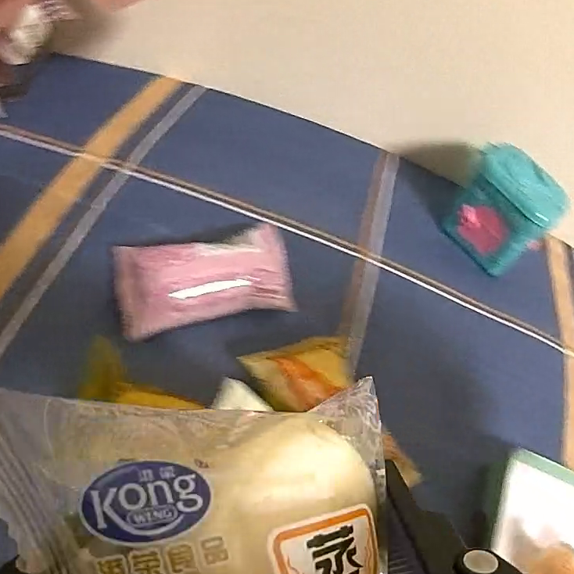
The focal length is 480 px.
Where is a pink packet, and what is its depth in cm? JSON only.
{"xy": [164, 285], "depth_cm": 27.1}
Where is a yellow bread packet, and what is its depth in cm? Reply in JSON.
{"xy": [307, 372], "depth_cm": 25.5}
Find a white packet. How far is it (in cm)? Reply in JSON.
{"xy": [207, 563], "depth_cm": 7.5}
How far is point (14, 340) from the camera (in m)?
0.266
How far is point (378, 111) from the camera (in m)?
0.411
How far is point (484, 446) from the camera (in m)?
0.298
